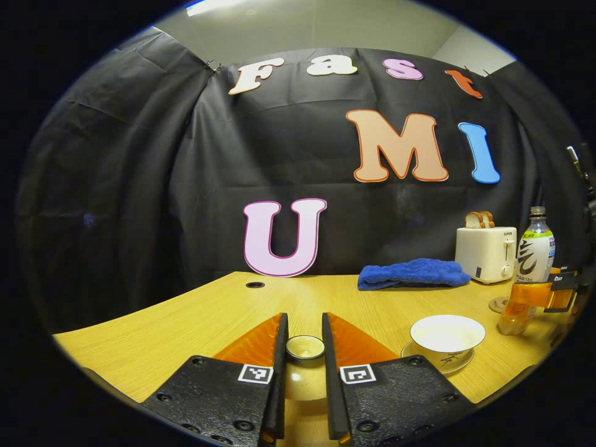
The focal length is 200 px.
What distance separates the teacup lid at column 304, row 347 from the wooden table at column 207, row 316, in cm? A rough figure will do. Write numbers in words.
Twenty-six centimetres.

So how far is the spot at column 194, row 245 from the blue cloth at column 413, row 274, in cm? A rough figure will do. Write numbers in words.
Sixty-eight centimetres.

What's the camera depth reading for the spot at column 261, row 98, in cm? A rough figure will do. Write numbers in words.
Sixty-seven centimetres.

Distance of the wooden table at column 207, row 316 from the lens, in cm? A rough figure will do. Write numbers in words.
Twenty-nine centimetres.

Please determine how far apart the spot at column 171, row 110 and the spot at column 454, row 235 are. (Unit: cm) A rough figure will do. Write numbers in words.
One hundred twenty-four centimetres.

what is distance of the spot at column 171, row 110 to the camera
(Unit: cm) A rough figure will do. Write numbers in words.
Fifty-eight centimetres.

